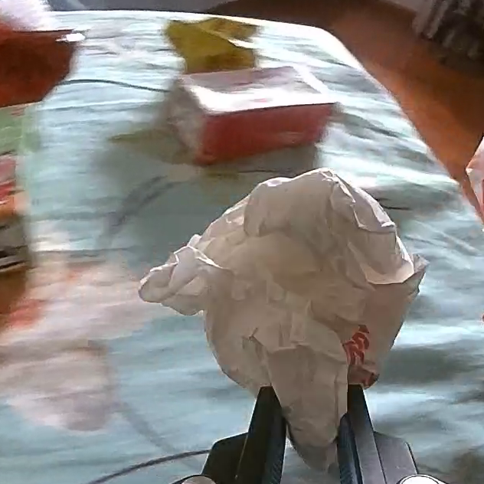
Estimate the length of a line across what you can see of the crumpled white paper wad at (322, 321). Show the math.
Real size ~ 5.5 cm
Edge pixels: (241, 386), (410, 252)
Apparent size = sqrt((410 - 241)**2 + (386 - 252)**2) = 216 px
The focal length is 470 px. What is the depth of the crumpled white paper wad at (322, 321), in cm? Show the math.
Depth = focal length * real size / apparent size = 470 * 5.5 / 216 = 12.0 cm
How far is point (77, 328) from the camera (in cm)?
15.9
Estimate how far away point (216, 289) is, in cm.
11.1
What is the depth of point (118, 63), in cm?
28.8
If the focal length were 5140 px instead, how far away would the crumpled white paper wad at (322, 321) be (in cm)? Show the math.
Depth = focal length * real size / apparent size = 5140 * 5.5 / 216 = 130.9 cm
